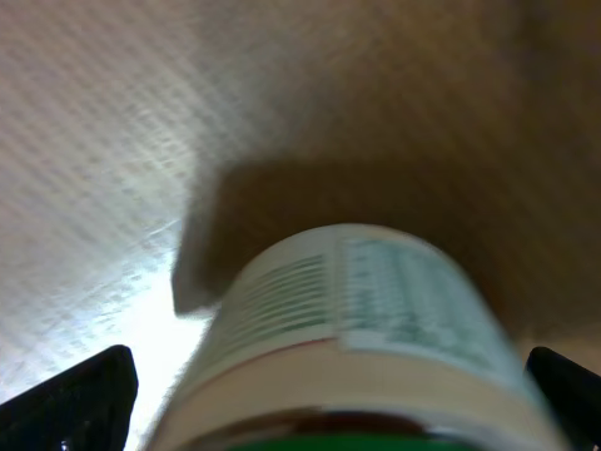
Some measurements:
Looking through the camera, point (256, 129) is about 3.6 inches away.
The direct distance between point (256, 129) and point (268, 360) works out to 2.0 inches.
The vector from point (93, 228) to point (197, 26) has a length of 2.2 inches.
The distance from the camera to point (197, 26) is 3.4 inches.
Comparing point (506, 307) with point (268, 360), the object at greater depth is point (506, 307).
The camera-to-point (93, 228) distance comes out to 4.1 inches.
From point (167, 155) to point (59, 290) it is 2.0 inches.
